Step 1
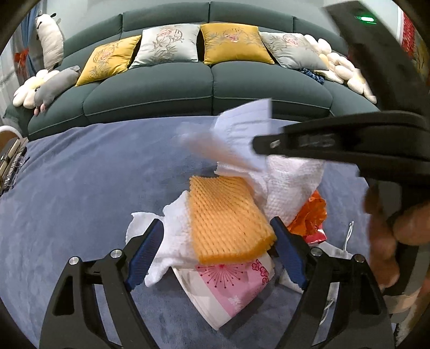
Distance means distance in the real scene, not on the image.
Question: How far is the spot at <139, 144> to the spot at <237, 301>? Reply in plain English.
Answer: Around 27.9 cm, point to point.

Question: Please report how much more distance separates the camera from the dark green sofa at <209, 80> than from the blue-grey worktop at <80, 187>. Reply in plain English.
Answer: That's about 47.1 cm.

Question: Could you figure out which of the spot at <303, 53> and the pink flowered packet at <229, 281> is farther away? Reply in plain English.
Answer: It's the spot at <303, 53>.

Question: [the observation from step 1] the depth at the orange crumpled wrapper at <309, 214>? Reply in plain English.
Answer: I'd estimate 14.7 cm.

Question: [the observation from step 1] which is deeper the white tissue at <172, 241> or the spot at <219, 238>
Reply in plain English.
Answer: I think the white tissue at <172, 241>.

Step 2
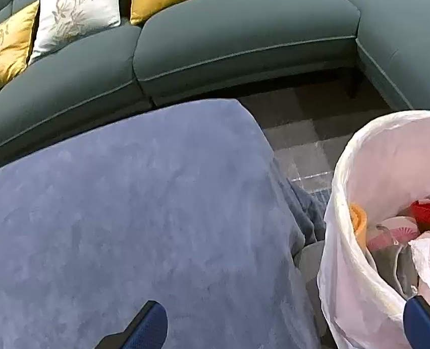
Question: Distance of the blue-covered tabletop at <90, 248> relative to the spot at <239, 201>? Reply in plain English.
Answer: Somewhere around 19.1 cm.

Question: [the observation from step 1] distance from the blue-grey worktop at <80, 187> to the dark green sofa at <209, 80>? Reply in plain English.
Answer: I get 68.7 cm.

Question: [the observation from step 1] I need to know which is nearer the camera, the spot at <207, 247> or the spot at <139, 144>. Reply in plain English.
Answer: The spot at <207, 247> is nearer the lens.

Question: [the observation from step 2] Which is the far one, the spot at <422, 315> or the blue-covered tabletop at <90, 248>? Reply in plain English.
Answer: That would be the blue-covered tabletop at <90, 248>.

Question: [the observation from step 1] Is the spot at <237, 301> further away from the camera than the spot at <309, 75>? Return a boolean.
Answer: false

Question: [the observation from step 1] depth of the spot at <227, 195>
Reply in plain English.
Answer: Maybe 14.9 cm.

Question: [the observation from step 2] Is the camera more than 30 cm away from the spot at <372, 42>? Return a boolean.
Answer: true

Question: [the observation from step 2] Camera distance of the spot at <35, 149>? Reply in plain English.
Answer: It's roughly 98.5 cm from the lens.

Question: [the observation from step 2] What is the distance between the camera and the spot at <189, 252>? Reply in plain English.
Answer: The depth is 31.3 cm.

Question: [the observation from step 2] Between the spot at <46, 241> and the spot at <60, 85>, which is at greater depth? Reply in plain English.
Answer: The spot at <60, 85>, I'd say.

